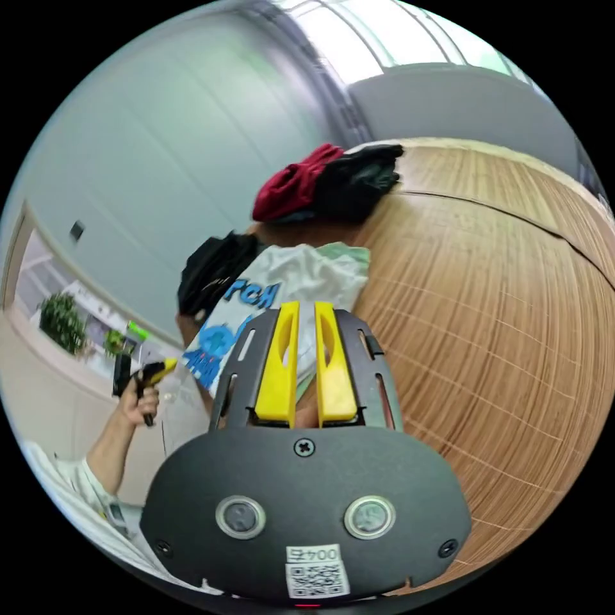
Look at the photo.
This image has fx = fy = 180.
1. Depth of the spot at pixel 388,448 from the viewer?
The spot at pixel 388,448 is at a depth of 42 mm.
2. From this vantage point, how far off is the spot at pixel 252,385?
The distance between the camera and the spot at pixel 252,385 comes out to 68 mm.
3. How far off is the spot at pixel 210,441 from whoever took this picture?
The distance from the camera to the spot at pixel 210,441 is 44 mm.
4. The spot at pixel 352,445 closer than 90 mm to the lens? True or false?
True
